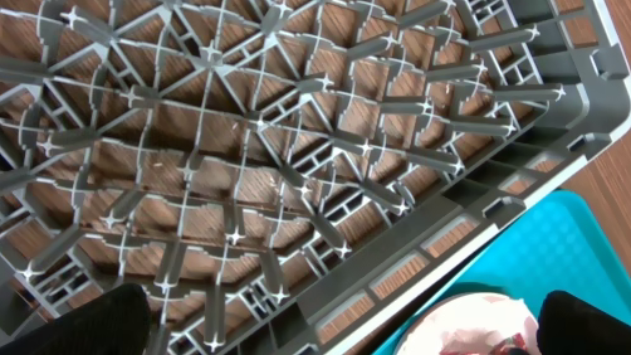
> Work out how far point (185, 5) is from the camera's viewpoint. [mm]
310 mm
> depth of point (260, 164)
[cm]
35 cm
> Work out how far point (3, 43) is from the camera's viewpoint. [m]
0.30 m
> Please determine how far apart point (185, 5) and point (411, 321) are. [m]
0.35 m
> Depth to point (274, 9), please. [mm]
308 mm
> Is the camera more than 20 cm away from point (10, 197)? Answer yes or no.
yes
